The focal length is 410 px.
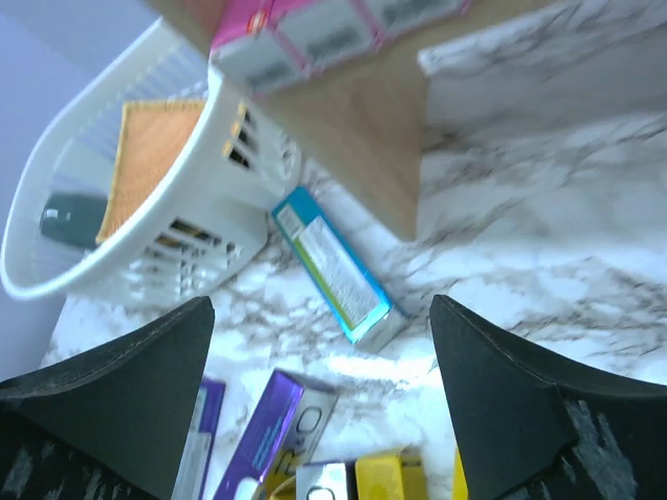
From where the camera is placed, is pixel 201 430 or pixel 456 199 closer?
pixel 456 199

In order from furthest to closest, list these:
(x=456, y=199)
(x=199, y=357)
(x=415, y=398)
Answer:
1. (x=456, y=199)
2. (x=415, y=398)
3. (x=199, y=357)

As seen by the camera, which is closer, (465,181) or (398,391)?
(398,391)

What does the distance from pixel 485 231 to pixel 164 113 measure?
1.468ft

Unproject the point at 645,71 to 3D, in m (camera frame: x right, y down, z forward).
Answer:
(0.248, -0.145, 0.324)

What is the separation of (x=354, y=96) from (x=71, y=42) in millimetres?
707

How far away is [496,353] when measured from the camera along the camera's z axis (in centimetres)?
9.0

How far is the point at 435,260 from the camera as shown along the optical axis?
1.189 ft

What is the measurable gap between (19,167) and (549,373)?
0.877 m

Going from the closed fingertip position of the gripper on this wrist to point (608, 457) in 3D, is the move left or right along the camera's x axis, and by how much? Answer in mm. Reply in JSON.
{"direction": "right", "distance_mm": 44}

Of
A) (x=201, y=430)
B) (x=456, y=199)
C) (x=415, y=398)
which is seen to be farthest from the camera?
(x=201, y=430)

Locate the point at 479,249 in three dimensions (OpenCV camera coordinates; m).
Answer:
(0.121, -0.002, 0.344)

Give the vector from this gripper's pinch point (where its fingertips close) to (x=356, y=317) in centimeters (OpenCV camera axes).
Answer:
(2.3, 3.3, 18.6)

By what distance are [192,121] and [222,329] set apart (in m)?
0.274

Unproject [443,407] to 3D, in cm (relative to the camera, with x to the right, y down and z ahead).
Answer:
(8.2, 12.0, 31.3)

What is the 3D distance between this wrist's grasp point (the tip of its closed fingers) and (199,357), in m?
0.045

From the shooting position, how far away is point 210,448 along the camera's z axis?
1.369 feet

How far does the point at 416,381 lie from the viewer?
1.090 feet

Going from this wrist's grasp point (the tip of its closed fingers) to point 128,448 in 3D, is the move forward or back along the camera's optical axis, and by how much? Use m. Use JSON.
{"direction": "back", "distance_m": 0.058}

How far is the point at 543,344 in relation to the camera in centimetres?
29.2

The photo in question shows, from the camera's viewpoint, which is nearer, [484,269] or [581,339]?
[581,339]

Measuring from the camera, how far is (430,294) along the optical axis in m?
0.353

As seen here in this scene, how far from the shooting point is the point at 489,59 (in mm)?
413

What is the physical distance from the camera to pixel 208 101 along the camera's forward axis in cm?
35.2

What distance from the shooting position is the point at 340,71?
19.2cm

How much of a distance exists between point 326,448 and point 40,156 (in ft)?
1.892

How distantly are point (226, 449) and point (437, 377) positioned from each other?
23.1 centimetres
